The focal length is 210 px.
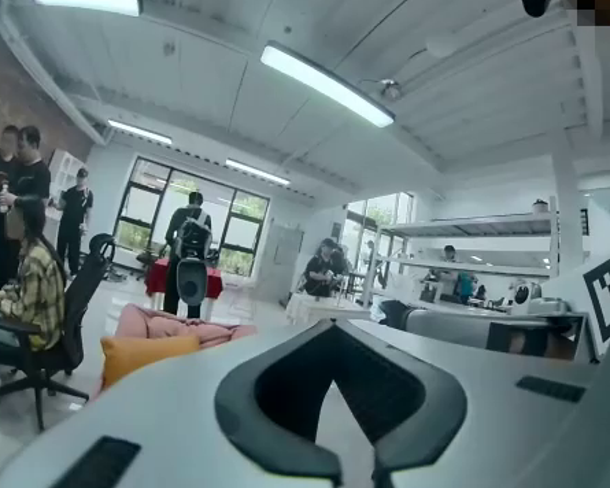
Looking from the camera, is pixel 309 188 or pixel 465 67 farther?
pixel 309 188

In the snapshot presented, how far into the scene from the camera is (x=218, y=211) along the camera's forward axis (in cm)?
507.3

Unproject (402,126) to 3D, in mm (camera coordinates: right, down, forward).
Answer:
(1095, -1328, 1960)

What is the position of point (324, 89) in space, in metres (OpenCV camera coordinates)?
(0.124, -1.186, 1.332)

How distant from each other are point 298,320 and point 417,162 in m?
2.683

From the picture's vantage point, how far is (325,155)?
3.126 m

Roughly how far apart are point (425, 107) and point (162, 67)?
9.681 feet

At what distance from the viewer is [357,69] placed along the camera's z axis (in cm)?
136.5

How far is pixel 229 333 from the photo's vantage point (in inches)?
36.77

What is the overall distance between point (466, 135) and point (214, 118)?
3.392 meters

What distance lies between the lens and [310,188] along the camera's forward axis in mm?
4991

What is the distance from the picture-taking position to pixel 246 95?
2.041 meters

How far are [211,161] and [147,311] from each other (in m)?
4.587

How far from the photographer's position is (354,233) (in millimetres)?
6317

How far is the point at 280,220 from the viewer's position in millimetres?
5525

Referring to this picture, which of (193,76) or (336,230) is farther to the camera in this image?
(336,230)

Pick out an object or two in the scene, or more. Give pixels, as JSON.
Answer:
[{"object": "pillow", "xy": [144, 352]}]

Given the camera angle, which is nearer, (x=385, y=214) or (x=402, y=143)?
(x=402, y=143)
